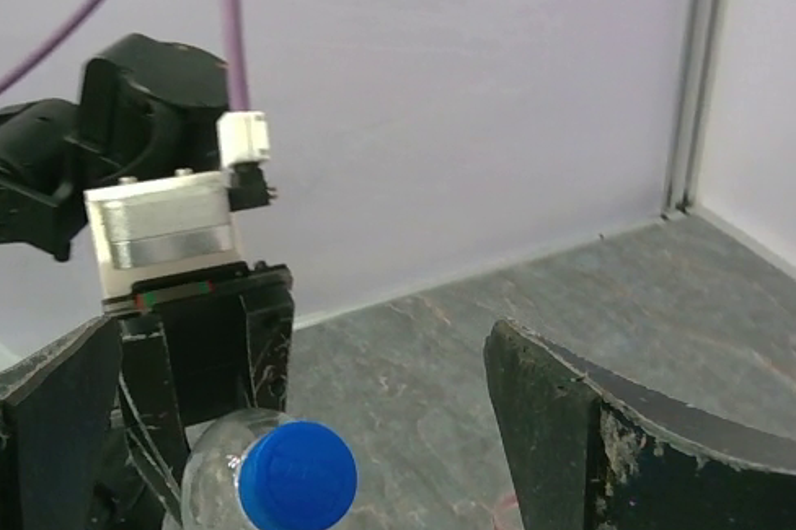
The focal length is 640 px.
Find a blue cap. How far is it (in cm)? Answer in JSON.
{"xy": [297, 486], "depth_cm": 17.2}
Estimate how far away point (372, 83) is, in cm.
73.9
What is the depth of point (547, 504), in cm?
11.2
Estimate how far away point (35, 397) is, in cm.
10.2
